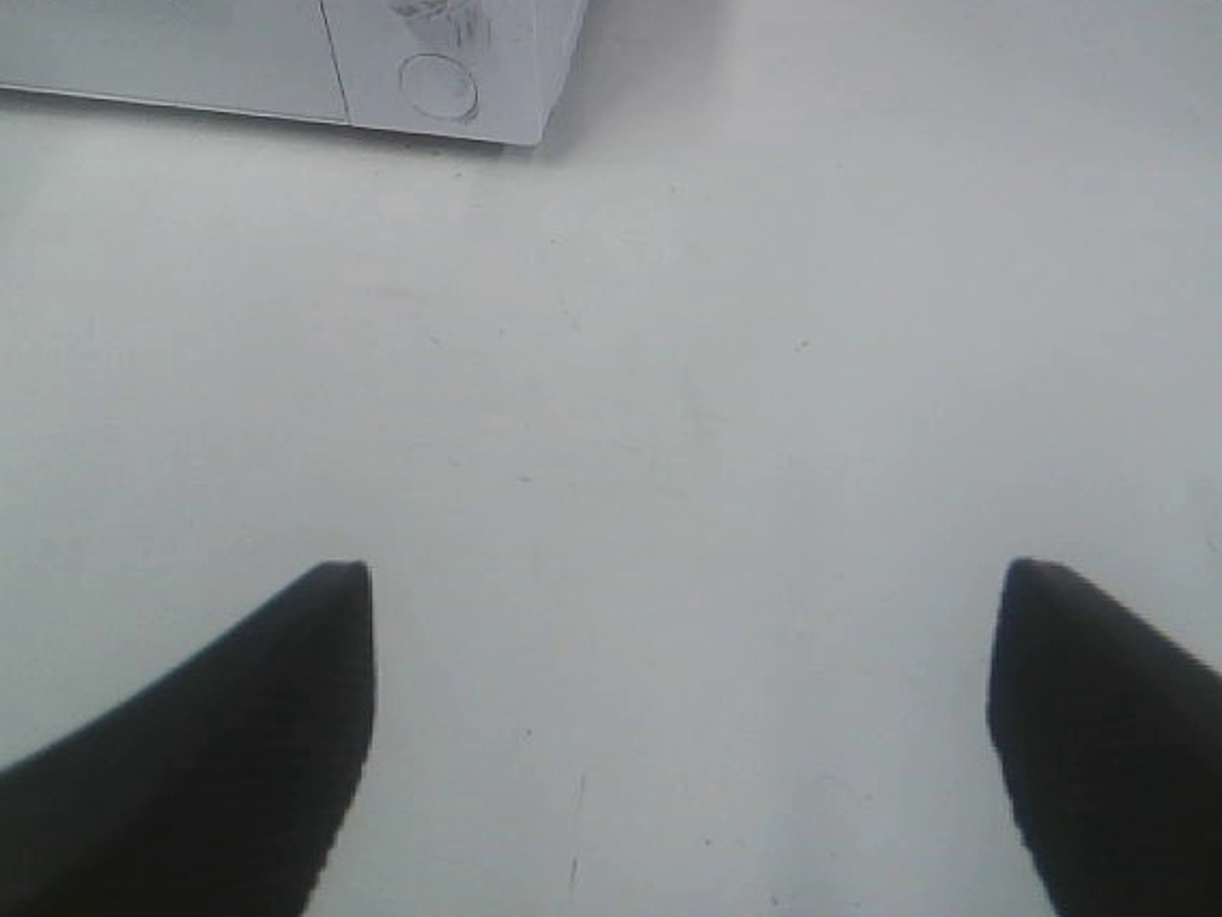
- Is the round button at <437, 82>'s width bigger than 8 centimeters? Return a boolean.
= false
